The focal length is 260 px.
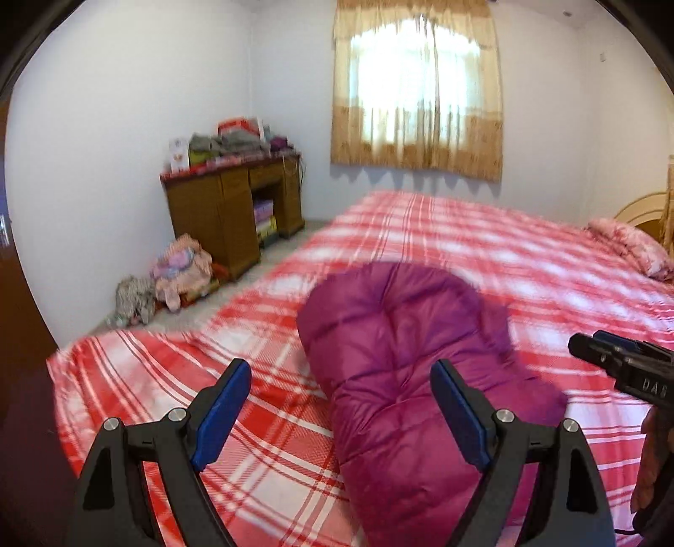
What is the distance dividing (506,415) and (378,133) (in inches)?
85.63

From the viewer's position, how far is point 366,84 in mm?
1615

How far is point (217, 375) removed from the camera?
27.8 cm

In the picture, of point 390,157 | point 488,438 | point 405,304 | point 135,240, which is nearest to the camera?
point 488,438

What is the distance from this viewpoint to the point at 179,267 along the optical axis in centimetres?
133.4

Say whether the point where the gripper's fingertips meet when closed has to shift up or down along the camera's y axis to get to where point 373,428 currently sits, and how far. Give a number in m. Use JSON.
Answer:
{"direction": "down", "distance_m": 0.070}

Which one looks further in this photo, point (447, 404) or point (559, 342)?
point (559, 342)

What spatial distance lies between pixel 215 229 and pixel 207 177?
0.32 metres

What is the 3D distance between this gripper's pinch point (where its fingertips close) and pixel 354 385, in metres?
0.09

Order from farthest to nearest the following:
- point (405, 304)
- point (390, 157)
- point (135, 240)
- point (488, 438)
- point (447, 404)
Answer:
point (390, 157) → point (135, 240) → point (405, 304) → point (447, 404) → point (488, 438)

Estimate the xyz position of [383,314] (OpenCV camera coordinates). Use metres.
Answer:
(0.042, 0.025, 0.248)

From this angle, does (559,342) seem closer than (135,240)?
Yes

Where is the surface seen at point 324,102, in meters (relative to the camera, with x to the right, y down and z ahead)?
(-0.123, -1.608, 1.811)

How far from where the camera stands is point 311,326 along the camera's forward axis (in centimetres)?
25.9

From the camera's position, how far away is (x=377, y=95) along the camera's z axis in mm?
1641

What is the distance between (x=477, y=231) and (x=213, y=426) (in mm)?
887

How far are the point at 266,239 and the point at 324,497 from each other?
1971 mm

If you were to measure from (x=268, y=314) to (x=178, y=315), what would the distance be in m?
1.20

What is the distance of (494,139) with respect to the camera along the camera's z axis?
145.8 centimetres

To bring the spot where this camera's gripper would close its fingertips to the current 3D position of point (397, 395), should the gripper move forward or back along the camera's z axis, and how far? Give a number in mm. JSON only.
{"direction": "forward", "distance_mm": 69}

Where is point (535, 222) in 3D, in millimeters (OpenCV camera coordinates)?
(934, -315, 947)

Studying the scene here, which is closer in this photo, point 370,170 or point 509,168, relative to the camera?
point 509,168

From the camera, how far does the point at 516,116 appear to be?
1.29m

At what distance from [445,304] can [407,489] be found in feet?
0.57

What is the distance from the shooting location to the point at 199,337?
1.127ft

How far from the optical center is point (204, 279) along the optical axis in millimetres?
1422

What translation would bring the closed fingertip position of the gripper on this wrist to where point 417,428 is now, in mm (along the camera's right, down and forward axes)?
(58, 69, 36)
